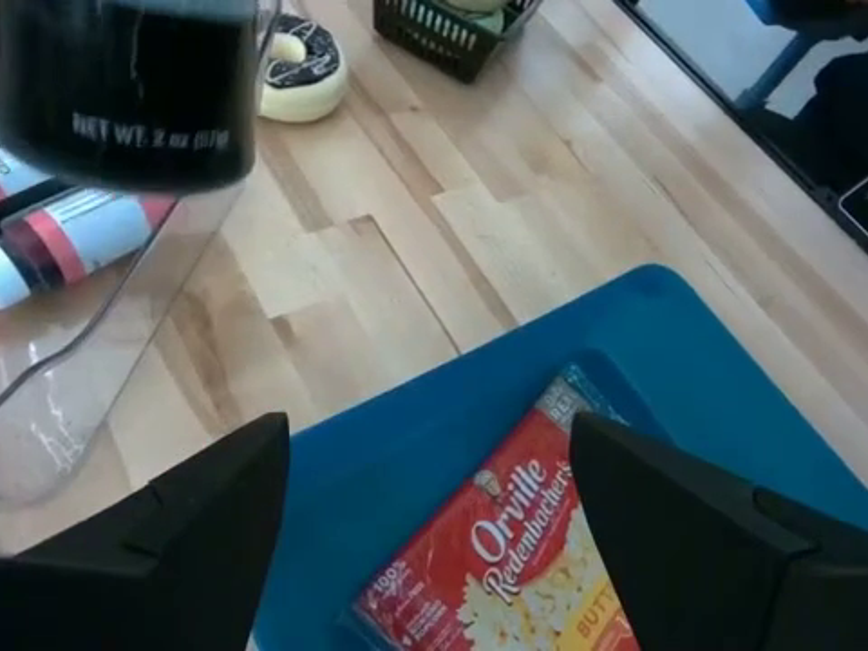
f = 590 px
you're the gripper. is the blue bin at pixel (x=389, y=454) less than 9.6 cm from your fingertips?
no
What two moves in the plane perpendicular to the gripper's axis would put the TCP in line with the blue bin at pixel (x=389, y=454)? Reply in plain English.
The sideways and vertical offset from the gripper's axis to the blue bin at pixel (x=389, y=454) is 1 cm left and 10 cm down.
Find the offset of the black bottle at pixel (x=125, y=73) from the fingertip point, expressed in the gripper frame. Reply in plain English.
The move that takes the tool tip to the black bottle at pixel (x=125, y=73), in its own frame, is 4 cm left, 6 cm up and 3 cm back.
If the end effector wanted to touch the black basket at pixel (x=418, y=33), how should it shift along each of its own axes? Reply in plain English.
Using the gripper's own axes, the move from the fingertips to the black basket at pixel (x=418, y=33) is 2 cm right, 11 cm up and 38 cm forward.
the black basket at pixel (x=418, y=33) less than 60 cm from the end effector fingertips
yes
